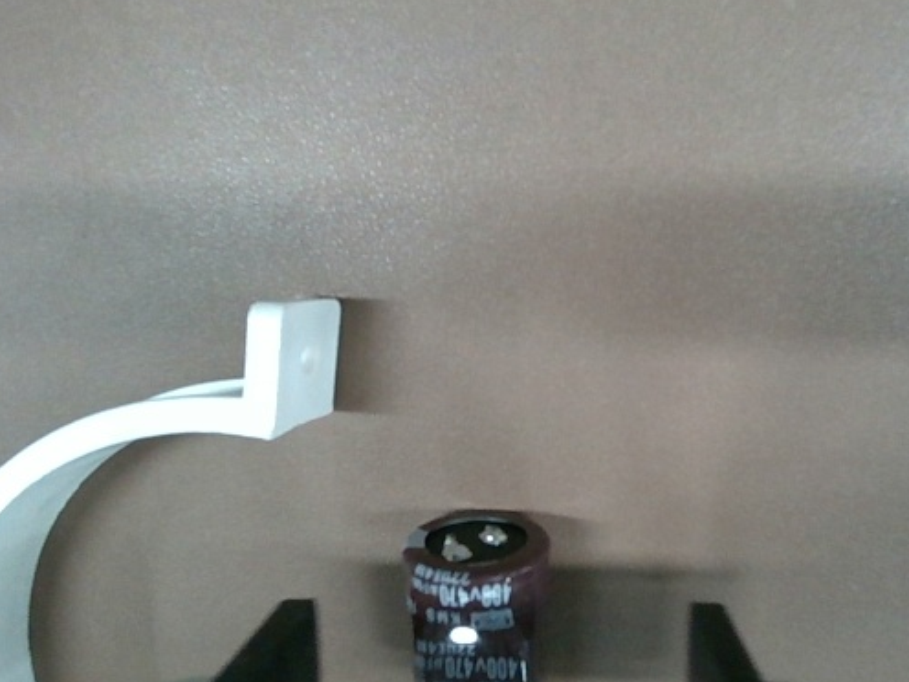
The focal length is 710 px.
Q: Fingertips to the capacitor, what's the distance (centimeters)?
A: 3.2 cm, roughly.
